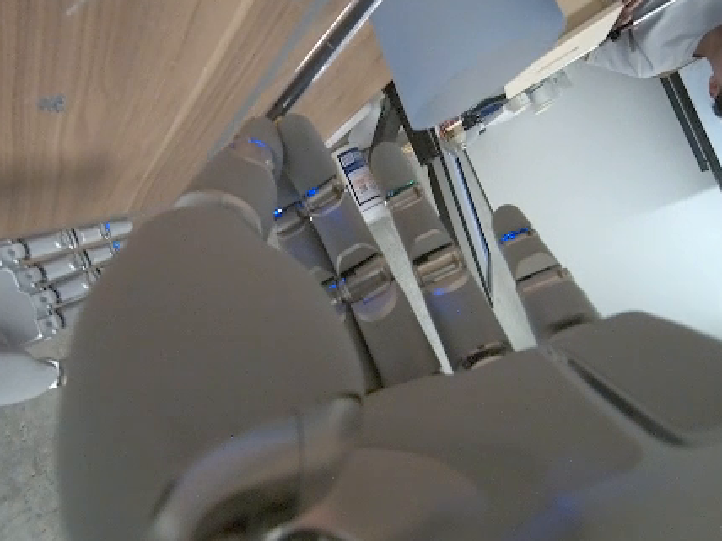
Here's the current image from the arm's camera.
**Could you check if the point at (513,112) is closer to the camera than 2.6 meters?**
yep

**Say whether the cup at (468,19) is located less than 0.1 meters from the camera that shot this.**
nope

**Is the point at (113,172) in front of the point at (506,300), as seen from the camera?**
yep

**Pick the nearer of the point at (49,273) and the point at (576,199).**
the point at (49,273)

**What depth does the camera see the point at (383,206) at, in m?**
1.07 meters

